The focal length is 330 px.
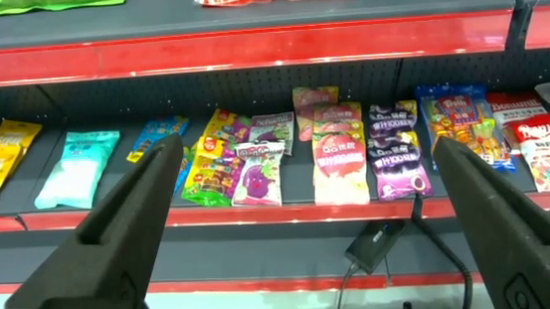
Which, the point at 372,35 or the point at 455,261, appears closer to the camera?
the point at 372,35

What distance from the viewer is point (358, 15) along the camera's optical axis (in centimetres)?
33.3

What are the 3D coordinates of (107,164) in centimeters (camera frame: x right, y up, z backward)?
(-40.2, -2.5, -79.7)

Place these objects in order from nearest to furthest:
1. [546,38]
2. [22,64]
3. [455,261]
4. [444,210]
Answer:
[546,38], [22,64], [444,210], [455,261]

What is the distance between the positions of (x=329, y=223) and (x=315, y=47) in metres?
0.769

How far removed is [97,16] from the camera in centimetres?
39.3

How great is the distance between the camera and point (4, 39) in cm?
38.5

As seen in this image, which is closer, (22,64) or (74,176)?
(22,64)

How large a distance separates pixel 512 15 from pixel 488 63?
19.13 inches

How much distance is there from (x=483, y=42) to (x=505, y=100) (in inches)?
21.31

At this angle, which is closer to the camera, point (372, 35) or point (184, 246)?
point (372, 35)

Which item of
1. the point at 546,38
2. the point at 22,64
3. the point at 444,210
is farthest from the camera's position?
the point at 444,210

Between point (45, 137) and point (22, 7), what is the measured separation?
0.561 meters

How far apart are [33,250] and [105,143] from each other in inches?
23.24

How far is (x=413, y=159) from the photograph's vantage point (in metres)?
0.682

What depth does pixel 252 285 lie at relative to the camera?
0.974m

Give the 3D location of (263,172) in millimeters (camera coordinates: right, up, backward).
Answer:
(-24, -40, -697)

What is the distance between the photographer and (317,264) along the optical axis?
0.964 meters

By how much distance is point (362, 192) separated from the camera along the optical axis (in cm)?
66.2

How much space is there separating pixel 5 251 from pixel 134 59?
44.13 inches

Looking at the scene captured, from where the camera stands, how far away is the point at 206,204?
2.269 ft

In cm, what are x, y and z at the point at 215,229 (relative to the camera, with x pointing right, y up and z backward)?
(-19.3, -24.5, -106.2)

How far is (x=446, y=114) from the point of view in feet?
2.347
